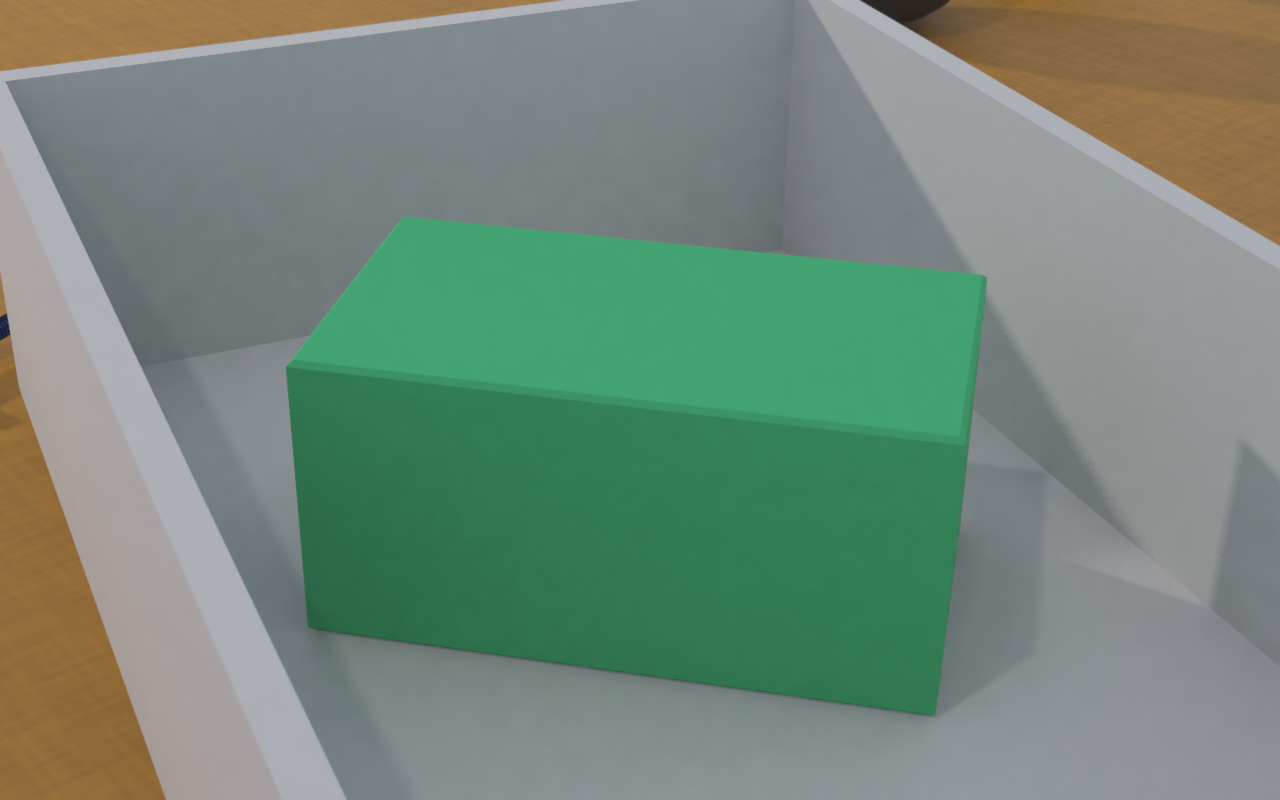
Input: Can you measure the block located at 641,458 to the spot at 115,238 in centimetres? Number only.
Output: 16.4
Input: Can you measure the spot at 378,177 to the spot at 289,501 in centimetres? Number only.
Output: 9.0
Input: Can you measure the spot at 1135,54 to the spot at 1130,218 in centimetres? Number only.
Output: 30.5
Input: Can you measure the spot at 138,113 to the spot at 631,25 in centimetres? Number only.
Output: 11.7
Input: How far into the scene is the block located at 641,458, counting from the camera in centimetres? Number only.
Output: 33.2
